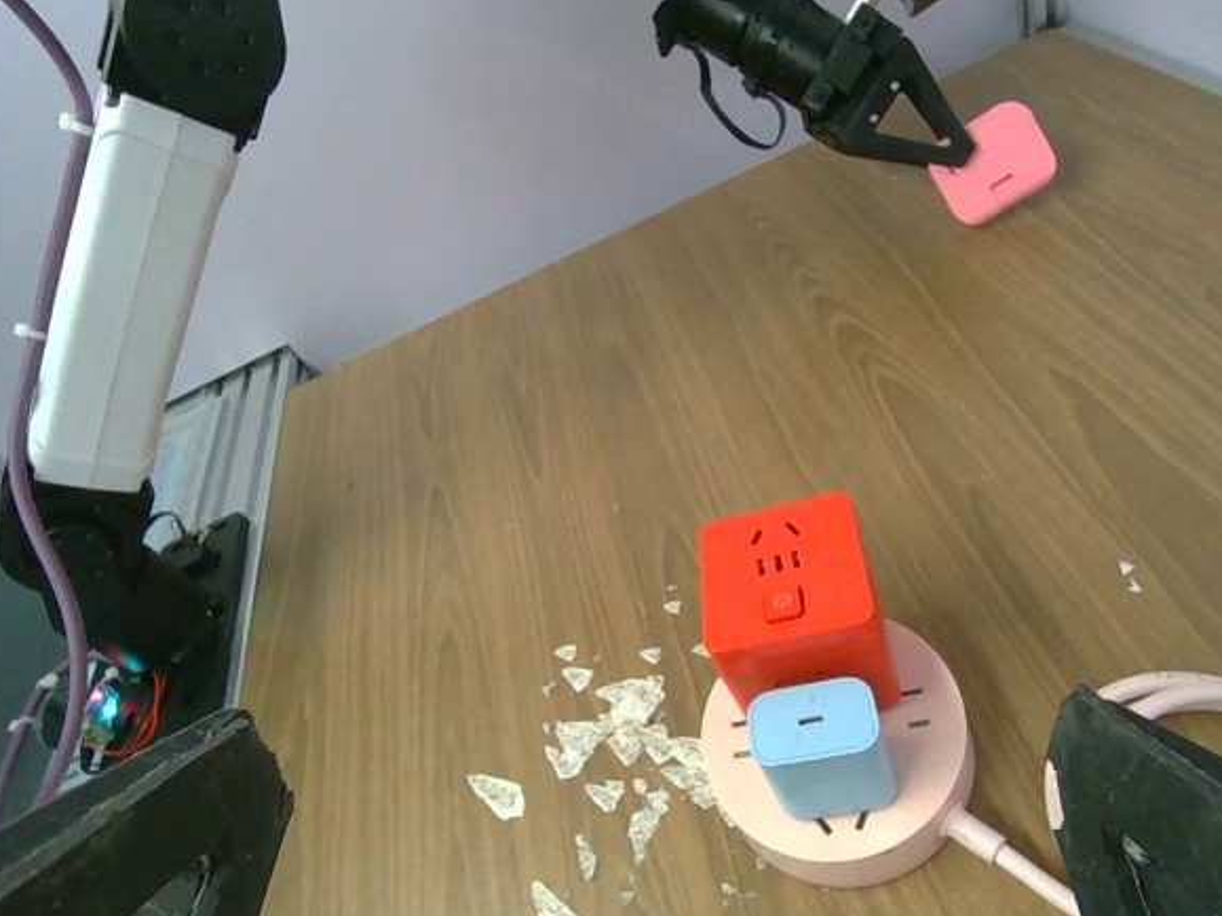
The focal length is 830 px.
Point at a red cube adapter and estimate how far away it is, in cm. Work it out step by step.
Position in the image: (790, 594)
Endpoints: (703, 638), (875, 596)
Apparent size = sqrt((875 - 703)**2 + (638 - 596)**2) = 177 px
Real size ~ 6.0 cm
Distance = focal length * real size / apparent size = 830 * 6.0 / 177 = 28.1 cm
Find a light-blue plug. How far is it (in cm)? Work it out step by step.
Position in the image: (817, 741)
Endpoints: (758, 762), (884, 739)
Apparent size = sqrt((884 - 758)**2 + (762 - 739)**2) = 128 px
Real size ~ 4.1 cm
Distance = focal length * real size / apparent size = 830 * 4.1 / 128 = 26.6 cm
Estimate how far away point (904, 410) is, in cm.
44.3
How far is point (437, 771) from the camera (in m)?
0.393
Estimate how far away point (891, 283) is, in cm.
51.7
